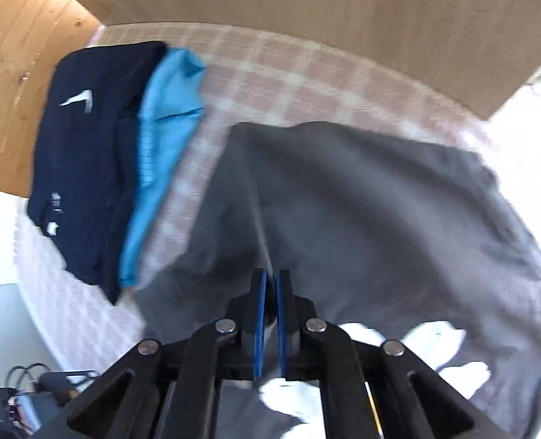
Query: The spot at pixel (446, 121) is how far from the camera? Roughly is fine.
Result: The spot at pixel (446, 121) sits about 16 centimeters away.
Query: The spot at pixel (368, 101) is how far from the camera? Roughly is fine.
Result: The spot at pixel (368, 101) sits about 18 centimeters away.
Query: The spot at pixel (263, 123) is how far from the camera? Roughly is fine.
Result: The spot at pixel (263, 123) sits about 21 centimeters away.
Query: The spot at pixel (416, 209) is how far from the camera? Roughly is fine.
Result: The spot at pixel (416, 209) sits about 16 centimeters away.
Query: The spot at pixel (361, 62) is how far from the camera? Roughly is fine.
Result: The spot at pixel (361, 62) sits about 18 centimeters away.
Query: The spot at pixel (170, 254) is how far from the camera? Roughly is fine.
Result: The spot at pixel (170, 254) sits about 24 centimeters away.
